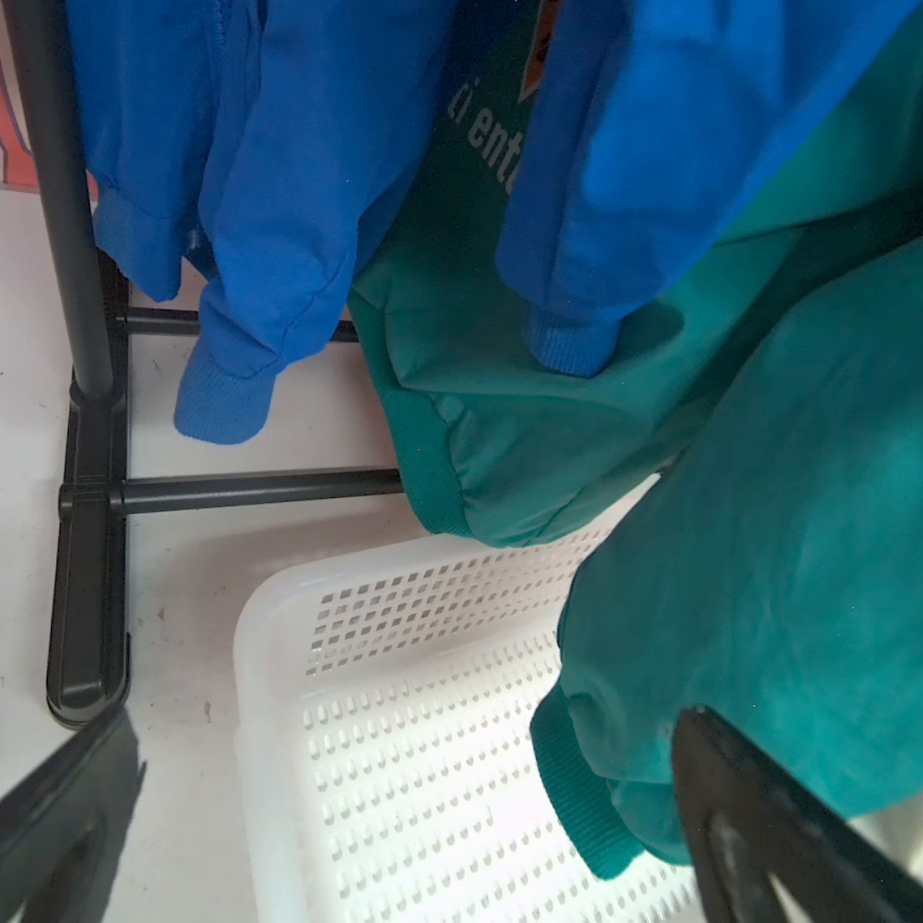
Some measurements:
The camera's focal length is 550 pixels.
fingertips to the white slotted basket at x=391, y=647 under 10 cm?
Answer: no
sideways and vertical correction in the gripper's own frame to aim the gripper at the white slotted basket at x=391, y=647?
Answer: 0.3 cm left and 19.1 cm down
